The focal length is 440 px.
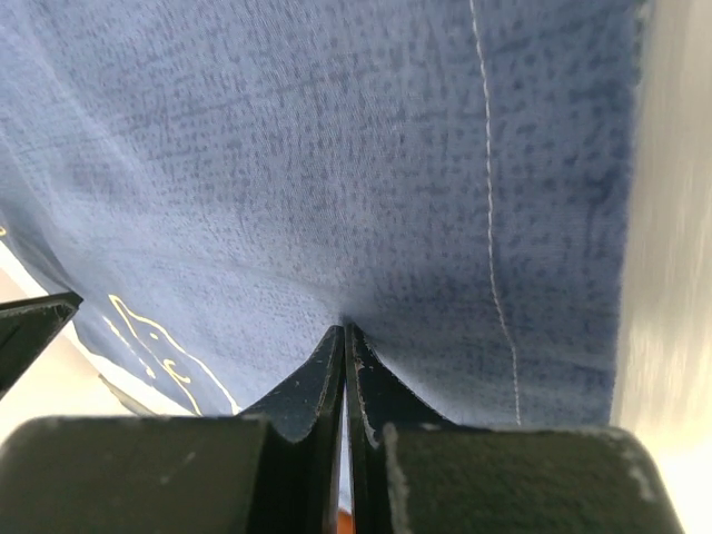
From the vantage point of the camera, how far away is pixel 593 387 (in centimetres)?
10.1

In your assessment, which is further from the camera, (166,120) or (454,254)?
(166,120)

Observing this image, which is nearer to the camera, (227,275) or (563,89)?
(563,89)

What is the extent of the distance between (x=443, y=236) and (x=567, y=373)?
44mm

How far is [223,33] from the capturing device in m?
0.106

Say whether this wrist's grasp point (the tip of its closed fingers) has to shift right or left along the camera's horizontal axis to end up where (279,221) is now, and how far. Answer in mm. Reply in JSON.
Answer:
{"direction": "left", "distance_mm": 20}

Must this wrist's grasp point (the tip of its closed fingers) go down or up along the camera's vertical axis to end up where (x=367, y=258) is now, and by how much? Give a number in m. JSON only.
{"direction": "up", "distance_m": 0.023}

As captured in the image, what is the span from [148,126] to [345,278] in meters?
0.089

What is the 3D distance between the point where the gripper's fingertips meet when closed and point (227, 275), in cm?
6.4

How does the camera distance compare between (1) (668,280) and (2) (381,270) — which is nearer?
(1) (668,280)

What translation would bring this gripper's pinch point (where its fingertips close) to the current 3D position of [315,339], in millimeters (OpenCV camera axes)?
(-12, 7, 23)

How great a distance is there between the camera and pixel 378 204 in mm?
106

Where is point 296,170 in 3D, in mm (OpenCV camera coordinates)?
(-16, -27, 118)

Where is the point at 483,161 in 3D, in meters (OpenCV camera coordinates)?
(0.025, -0.021, 0.084)

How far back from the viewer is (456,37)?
7.4cm

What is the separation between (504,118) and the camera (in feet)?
0.252

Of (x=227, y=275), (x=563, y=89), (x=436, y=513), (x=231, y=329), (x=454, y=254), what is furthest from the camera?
(x=231, y=329)

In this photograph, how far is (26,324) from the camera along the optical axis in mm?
323

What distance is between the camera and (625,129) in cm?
6.6

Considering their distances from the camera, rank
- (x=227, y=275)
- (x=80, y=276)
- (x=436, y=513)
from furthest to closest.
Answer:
(x=80, y=276) > (x=227, y=275) > (x=436, y=513)

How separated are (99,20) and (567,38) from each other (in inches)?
5.43

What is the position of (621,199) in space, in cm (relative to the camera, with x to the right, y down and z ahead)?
(4.5, -1.2, 7.3)

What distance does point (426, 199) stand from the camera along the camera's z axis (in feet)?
0.318

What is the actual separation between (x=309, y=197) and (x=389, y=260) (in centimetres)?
2.8

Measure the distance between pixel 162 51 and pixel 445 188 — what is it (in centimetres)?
9.2

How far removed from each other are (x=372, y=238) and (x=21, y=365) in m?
0.336

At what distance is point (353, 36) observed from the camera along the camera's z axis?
85 mm
